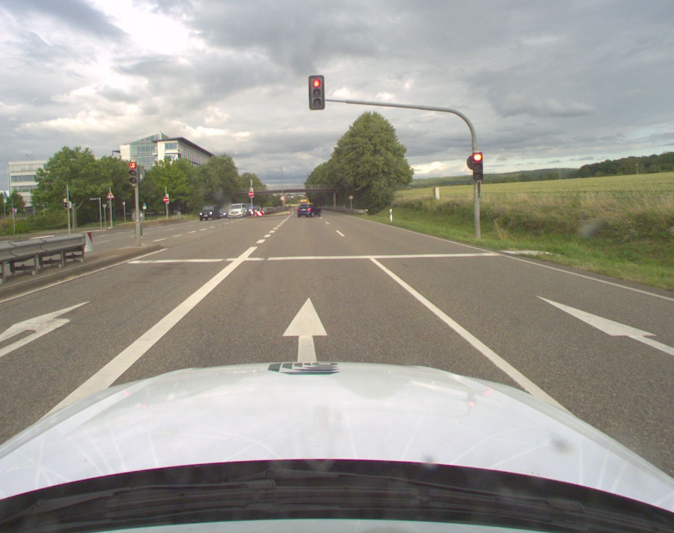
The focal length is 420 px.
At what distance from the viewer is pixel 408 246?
583 inches

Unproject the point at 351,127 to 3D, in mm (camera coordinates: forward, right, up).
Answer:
(55973, 1789, 18627)

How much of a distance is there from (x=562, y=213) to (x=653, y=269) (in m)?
9.30

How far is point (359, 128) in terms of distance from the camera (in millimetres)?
53004

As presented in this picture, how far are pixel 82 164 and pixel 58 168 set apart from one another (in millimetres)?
2890

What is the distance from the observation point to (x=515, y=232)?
19.8 meters

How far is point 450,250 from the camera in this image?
13.4m

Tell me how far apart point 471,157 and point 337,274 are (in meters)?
10.7

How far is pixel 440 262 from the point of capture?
10743mm

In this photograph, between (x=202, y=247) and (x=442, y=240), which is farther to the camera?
(x=442, y=240)

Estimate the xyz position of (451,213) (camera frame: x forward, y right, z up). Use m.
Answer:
(30.21, 7.83, 3.71)

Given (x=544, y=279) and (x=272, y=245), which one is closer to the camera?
(x=544, y=279)

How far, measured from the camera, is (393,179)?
176 ft

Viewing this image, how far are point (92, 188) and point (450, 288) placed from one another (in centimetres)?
5546

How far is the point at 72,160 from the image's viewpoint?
52902 millimetres

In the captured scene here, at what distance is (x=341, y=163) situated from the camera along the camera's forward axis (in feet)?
180

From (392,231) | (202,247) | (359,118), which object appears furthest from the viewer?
(359,118)

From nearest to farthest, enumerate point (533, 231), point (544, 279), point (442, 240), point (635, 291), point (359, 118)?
point (635, 291) → point (544, 279) → point (442, 240) → point (533, 231) → point (359, 118)

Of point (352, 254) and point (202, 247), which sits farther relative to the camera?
point (202, 247)

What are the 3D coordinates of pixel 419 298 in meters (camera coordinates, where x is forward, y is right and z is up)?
(6.90, 1.24, -0.45)

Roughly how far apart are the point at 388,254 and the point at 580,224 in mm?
8417

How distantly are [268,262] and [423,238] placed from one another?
28.7 feet

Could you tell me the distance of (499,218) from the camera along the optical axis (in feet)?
72.8
